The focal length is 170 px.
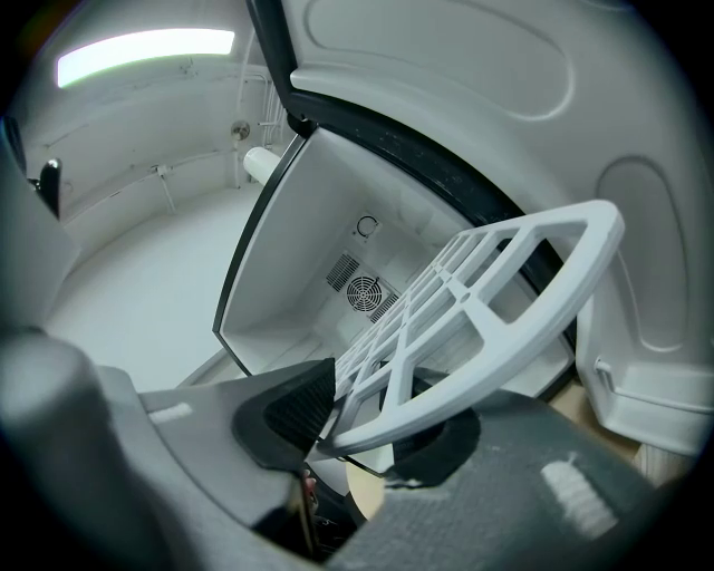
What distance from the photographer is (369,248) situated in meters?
0.363

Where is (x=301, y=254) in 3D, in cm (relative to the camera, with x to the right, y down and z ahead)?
(-10.6, -4.6, 31.7)

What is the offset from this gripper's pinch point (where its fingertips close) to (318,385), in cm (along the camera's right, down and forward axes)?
(-1.4, 0.8, -2.1)

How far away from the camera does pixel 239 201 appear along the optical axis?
1429 millimetres

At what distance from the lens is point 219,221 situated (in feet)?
3.989

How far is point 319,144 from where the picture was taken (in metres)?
0.162

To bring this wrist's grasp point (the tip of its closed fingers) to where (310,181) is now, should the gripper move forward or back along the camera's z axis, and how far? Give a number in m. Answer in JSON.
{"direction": "forward", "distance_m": 0.095}

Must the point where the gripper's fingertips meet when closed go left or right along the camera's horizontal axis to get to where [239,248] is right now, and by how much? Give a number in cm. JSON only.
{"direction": "left", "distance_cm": 16.0}

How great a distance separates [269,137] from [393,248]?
2.098 metres

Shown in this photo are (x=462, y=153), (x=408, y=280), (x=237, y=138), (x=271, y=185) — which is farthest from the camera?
(x=237, y=138)

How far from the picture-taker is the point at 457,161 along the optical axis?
0.230ft

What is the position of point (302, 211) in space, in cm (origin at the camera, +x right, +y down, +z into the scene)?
(-7.9, -9.9, 23.4)

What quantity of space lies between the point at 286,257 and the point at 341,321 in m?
0.213

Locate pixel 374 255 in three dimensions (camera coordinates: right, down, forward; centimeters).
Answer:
(3.9, -4.9, 36.3)

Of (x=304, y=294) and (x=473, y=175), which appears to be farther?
(x=304, y=294)

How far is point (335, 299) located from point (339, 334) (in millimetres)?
93

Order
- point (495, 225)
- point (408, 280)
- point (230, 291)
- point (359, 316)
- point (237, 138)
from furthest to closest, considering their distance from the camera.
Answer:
point (237, 138) > point (359, 316) > point (408, 280) > point (230, 291) > point (495, 225)

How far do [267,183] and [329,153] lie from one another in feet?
0.281

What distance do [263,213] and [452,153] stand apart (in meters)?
0.207

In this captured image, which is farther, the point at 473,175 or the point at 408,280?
the point at 408,280

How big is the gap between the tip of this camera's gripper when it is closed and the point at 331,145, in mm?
210

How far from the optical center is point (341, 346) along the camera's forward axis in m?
0.422

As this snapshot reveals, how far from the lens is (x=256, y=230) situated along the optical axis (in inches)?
7.78

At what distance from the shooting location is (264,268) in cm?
25.5

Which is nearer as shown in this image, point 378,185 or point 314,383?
point 314,383

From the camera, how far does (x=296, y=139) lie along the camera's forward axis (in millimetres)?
161

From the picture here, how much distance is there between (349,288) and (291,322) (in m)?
0.174
